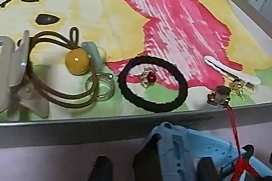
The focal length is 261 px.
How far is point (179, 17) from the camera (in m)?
0.29
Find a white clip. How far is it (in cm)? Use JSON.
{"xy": [226, 70], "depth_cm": 23.3}
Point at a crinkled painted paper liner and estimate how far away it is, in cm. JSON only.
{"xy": [180, 14], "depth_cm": 29.7}
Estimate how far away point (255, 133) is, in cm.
19.9
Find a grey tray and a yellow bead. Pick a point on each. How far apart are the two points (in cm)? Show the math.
Grey tray: at (31, 131), depth ≈ 11.7 cm
Yellow bead: at (76, 61), depth ≈ 16.9 cm
Gap across the image ≈ 4.2 cm
Depth gap = 16.9 - 11.7 = 5.2 cm
Total distance = √(gap across the image² + depth gap²) = √(4.2² + 5.2²) = 6.7 cm
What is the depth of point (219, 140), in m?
0.15
